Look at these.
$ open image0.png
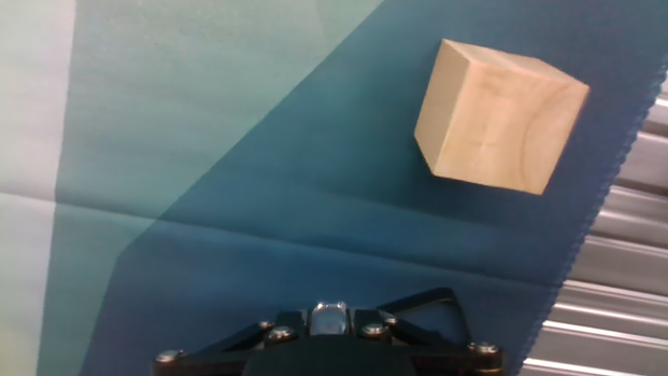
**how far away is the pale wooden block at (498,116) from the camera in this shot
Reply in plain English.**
From where the picture was taken, the pale wooden block at (498,116) is about 9.2 in away.

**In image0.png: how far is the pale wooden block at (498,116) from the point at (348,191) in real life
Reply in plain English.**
Straight-line distance, the point at (348,191) to the pale wooden block at (498,116): 4.5 in.

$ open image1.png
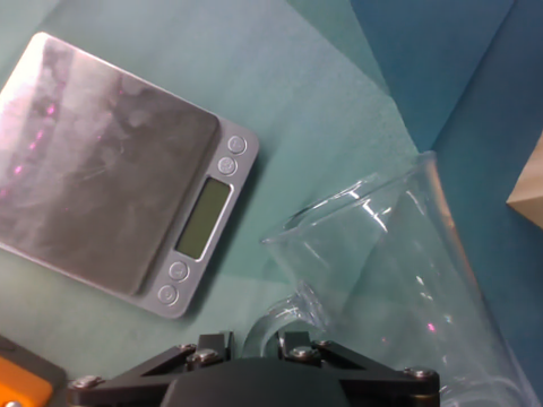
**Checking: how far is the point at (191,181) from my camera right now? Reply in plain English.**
Along the camera's viewing axis, the point at (191,181) is 10.2 in out.

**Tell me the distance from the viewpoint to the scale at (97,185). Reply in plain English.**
From the lens, the scale at (97,185) is about 9.7 in away.

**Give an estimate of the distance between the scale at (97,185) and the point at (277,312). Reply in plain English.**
The distance separating the scale at (97,185) and the point at (277,312) is roughly 4.4 in.

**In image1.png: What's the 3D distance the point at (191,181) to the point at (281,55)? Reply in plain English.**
distance from the point at (191,181) to the point at (281,55) is roughly 3.6 in

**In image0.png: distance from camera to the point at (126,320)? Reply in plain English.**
From the lens, the point at (126,320) is about 14.1 in away.

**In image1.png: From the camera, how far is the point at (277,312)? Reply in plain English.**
The range from the camera to the point at (277,312) is 10.5 in.

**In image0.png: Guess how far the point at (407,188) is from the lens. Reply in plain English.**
From the lens, the point at (407,188) is about 12.4 in away.

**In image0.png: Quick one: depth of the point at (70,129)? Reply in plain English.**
The depth of the point at (70,129) is 11.6 in.

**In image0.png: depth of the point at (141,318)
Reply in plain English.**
Looking through the camera, the point at (141,318) is about 14.1 in away.

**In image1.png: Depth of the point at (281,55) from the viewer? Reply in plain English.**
The photo places the point at (281,55) at a depth of 11.5 in.

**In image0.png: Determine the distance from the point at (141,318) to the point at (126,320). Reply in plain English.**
A string stretched from the point at (141,318) to the point at (126,320) would measure 0.4 in.

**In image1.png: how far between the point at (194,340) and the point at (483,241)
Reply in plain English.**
The point at (483,241) lies at a distance from the point at (194,340) of about 6.9 in.

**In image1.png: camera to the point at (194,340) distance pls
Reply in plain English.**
The depth of the point at (194,340) is 10.3 in.

